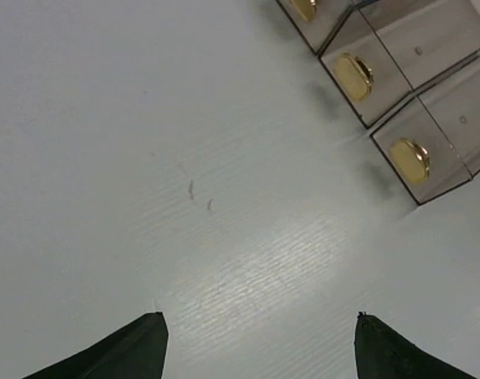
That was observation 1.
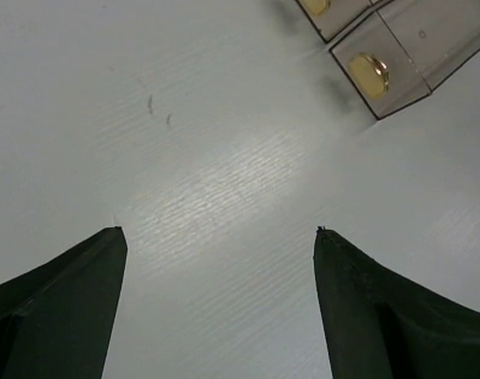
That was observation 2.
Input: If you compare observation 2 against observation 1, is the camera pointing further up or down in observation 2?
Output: down
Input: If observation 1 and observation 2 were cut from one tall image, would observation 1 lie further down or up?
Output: up
